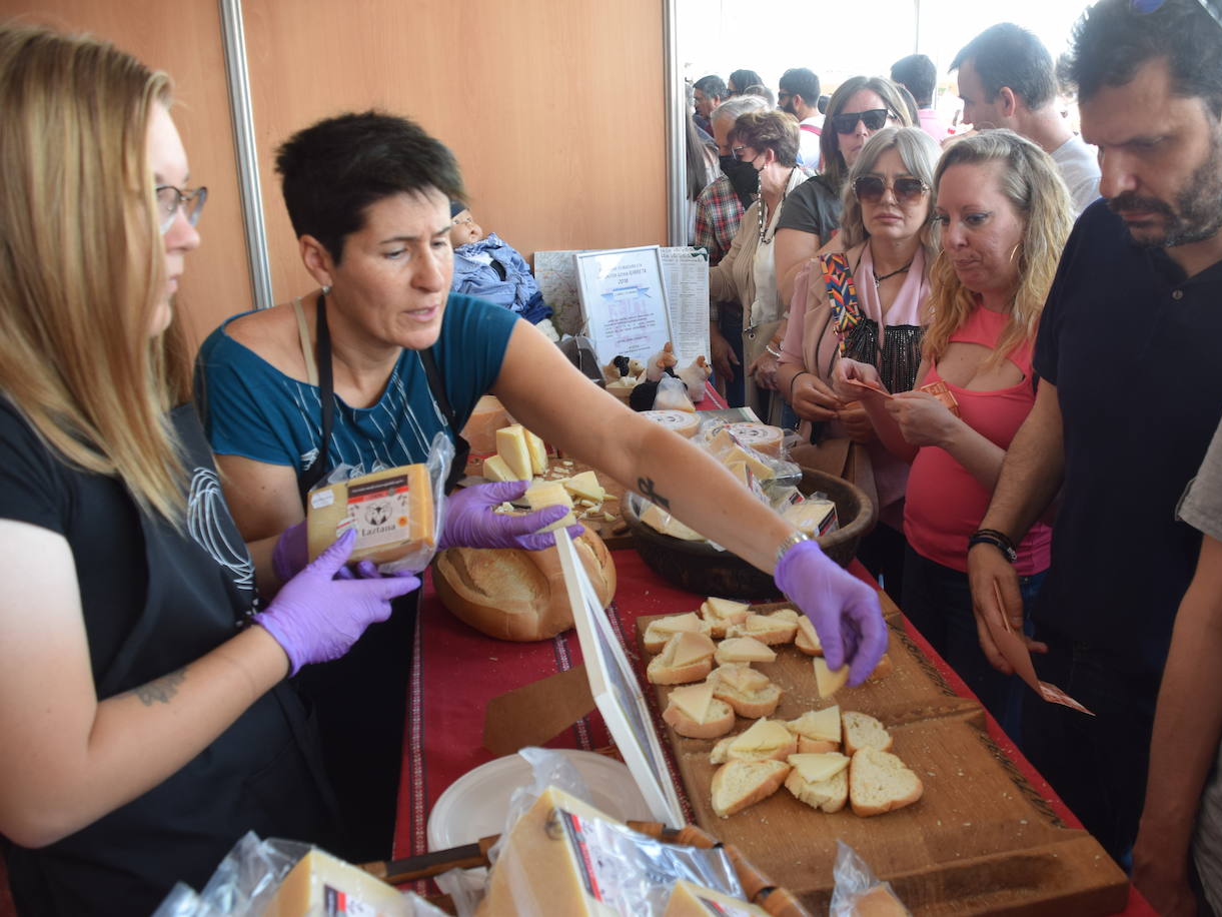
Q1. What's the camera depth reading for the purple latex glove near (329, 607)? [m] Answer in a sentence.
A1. Its depth is about 1.14 m.

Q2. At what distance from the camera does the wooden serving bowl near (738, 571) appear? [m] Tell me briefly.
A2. Roughly 1.59 m from the viewpoint.

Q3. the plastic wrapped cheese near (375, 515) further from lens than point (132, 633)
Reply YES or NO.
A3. YES

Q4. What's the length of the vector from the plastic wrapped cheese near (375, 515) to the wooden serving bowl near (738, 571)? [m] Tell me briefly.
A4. About 0.56 m apart.

